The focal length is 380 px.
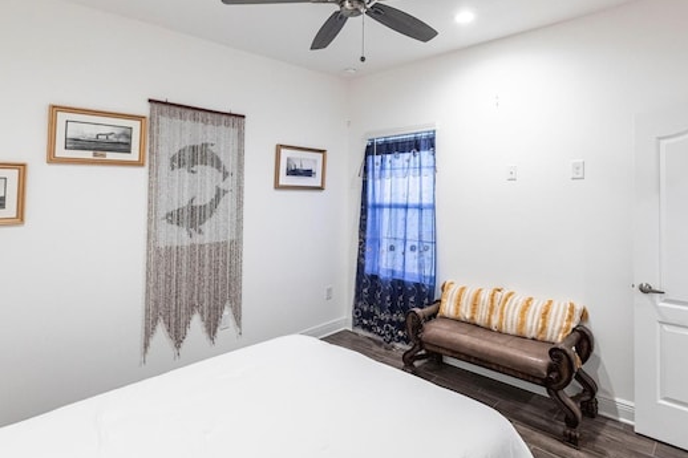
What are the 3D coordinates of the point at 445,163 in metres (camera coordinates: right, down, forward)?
(0.94, -0.60, 3.41)

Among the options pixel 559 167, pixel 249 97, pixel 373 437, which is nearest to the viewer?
pixel 373 437

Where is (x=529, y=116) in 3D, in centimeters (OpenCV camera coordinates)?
(146, -89, 287)

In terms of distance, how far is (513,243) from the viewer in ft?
9.84

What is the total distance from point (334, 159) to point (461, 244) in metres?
1.69

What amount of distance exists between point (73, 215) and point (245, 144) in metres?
1.38

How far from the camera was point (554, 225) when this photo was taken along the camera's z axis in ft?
9.08

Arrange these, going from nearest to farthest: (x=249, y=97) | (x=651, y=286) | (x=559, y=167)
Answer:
(x=651, y=286), (x=559, y=167), (x=249, y=97)

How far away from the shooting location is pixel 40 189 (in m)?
2.58

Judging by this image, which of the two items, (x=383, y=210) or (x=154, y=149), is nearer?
(x=154, y=149)

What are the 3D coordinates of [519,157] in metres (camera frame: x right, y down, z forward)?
(1.41, -0.58, 2.94)

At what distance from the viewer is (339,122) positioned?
13.8 feet

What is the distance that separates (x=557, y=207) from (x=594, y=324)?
87 centimetres

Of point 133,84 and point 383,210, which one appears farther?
point 383,210

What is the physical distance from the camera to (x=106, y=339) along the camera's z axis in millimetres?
2868

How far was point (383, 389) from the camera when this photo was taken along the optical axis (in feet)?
5.73

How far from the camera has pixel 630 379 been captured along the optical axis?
2465 millimetres

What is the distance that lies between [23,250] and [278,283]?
188cm

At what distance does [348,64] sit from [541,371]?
307 cm

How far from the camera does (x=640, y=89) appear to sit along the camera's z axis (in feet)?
7.69

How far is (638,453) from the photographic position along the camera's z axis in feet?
7.14

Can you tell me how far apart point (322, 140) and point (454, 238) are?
5.70 ft
